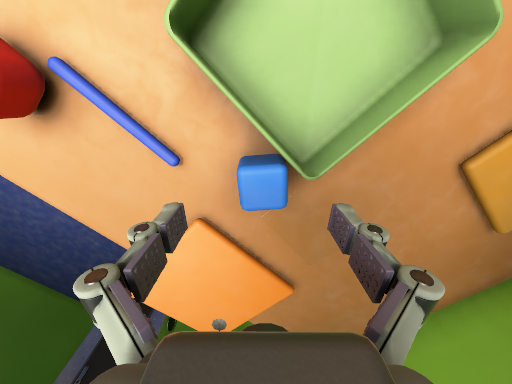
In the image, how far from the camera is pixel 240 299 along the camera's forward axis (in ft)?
1.003

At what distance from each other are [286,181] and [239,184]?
0.045 metres

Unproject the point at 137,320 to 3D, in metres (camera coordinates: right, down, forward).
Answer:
(-0.039, 0.043, 0.062)

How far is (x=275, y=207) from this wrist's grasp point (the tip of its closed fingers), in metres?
0.054

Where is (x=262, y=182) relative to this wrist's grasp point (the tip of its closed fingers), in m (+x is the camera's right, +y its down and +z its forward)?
(0.005, -0.026, 0.038)

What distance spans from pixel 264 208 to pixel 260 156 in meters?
0.056

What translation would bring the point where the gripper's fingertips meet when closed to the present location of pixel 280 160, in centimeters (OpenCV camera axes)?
(2.3, -4.9, 4.5)

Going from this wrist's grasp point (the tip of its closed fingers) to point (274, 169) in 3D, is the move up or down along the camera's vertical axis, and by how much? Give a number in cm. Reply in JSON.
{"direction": "up", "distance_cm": 3.8}

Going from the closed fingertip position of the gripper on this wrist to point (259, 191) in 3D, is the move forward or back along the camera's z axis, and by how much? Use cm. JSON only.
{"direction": "forward", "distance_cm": 4.2}

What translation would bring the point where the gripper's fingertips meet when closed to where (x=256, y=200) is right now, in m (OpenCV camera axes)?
(-0.001, -0.009, 0.046)

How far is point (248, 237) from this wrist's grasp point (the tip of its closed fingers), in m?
0.139

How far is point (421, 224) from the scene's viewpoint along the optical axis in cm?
26.0

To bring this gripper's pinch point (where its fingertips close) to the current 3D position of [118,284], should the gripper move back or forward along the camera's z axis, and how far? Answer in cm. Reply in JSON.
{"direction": "back", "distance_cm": 6.5}

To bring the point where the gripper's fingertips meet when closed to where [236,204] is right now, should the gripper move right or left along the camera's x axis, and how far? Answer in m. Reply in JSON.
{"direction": "left", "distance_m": 0.027}

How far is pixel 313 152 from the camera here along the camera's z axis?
209mm

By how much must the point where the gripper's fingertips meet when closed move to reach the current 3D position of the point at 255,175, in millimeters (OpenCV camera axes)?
(-2, -33, 35)

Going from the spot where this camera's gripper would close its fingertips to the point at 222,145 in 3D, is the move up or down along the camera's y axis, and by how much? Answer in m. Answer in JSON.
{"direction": "up", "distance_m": 0.070}

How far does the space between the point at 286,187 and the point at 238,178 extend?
0.048 meters

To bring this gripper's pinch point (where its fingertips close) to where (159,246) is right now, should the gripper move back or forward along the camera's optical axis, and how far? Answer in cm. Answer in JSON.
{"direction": "back", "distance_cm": 3.6}

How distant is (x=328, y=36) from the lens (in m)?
0.166
